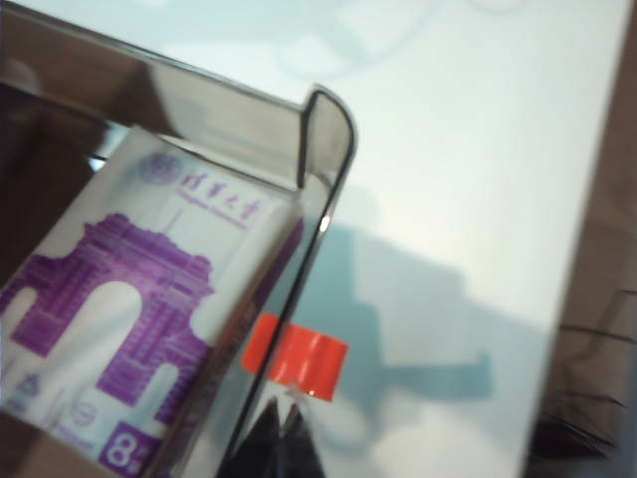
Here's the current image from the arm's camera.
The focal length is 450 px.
Along the camera's viewing axis, the point at x=343, y=268 is 24.9 cm out.
Along the camera's viewing axis, the point at x=508, y=155 is 28.3 cm out.
Along the camera's viewing axis, the point at x=361, y=356 is 23.2 cm out.
